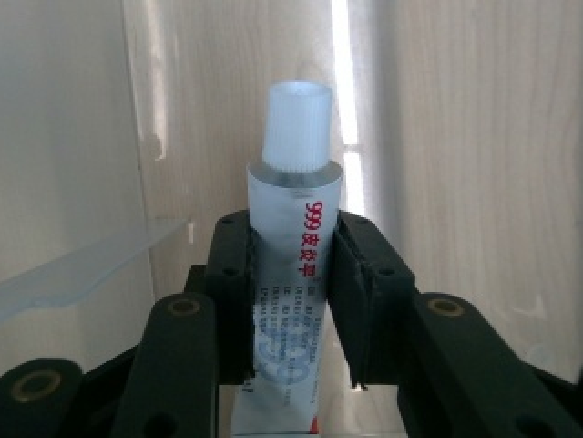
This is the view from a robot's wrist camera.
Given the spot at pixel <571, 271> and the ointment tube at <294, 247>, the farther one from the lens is the spot at pixel <571, 271>.
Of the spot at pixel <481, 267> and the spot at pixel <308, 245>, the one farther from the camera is the spot at pixel <481, 267>.
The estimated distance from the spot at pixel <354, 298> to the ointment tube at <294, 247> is 0.018m.
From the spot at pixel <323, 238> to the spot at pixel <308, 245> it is 0.004m.
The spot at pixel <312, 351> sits 0.104m from the camera.
